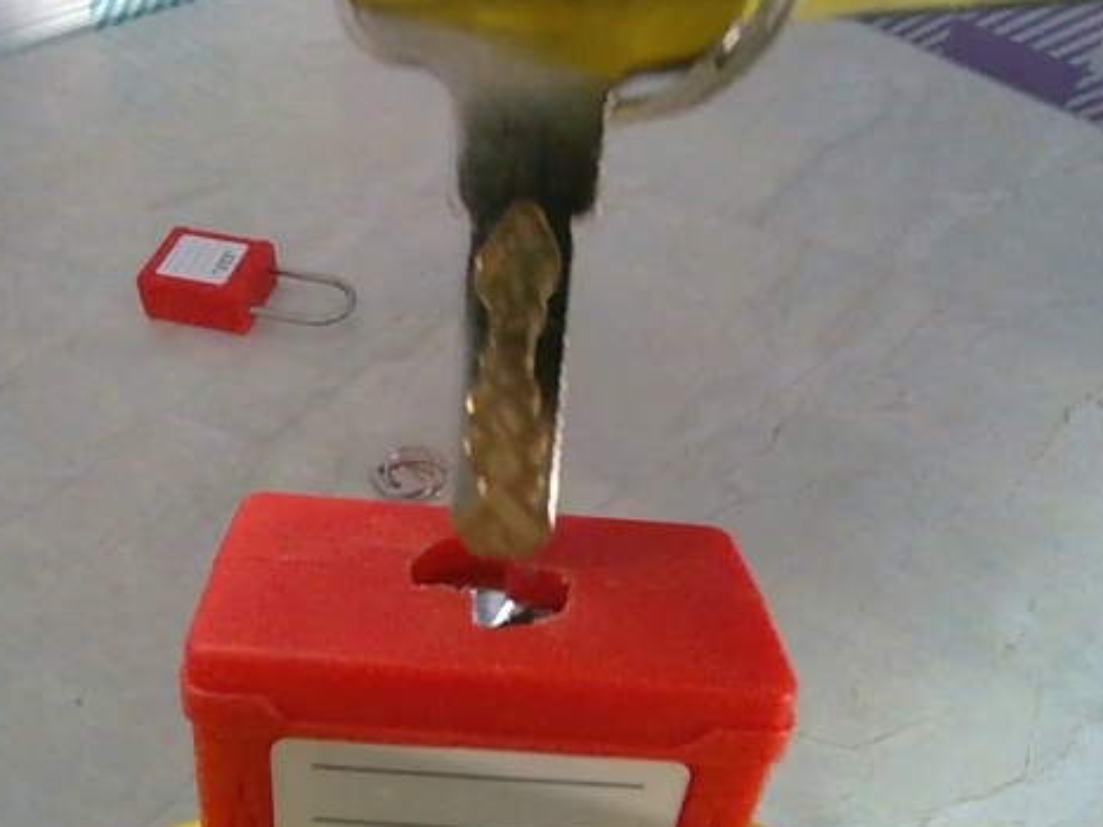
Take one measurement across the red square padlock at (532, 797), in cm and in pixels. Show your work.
Actual span ≈ 3.8 cm
Opposite edges: (199, 773), (752, 813)
Span in pixels = √((752 − 199)² + (813 − 773)²) = 554 px
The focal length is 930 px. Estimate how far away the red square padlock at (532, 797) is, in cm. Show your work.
Depth = focal length × actual span ÷ span in pixels = 930 × 3.8 ÷ 554 = 6.4 cm
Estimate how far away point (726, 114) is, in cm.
48.8
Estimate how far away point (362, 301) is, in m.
0.391
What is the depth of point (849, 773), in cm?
26.5
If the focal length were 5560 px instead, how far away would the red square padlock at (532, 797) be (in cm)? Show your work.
Depth = focal length × actual span ÷ span in pixels = 5560 × 3.8 ÷ 554 = 38.1 cm
